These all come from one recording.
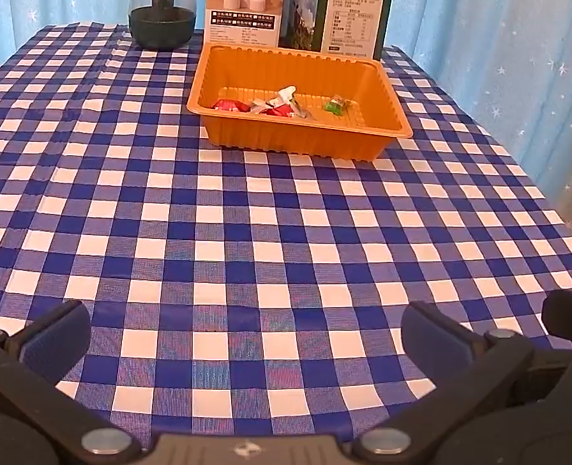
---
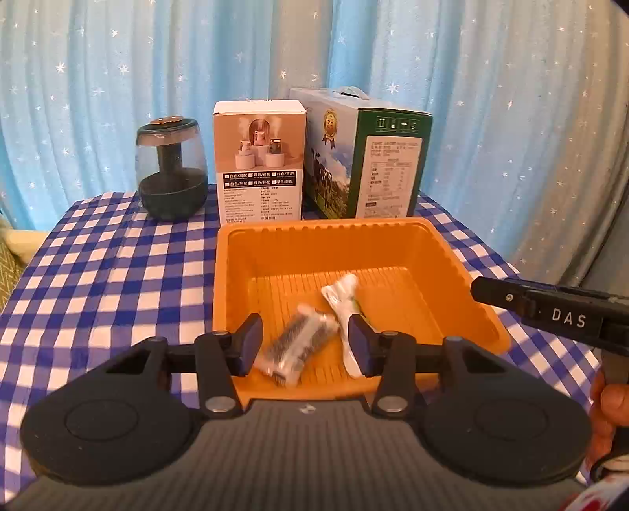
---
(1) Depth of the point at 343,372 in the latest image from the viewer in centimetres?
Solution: 26.4
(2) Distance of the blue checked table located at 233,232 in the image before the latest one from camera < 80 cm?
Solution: yes
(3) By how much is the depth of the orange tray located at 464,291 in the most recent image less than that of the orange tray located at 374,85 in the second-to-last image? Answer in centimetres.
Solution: 38.4
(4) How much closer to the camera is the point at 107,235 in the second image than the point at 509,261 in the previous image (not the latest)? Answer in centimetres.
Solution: 8.1
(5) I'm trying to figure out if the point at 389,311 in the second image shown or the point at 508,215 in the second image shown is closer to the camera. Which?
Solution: point at 389,311 in the second image shown
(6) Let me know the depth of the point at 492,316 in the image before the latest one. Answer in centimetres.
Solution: 43.0
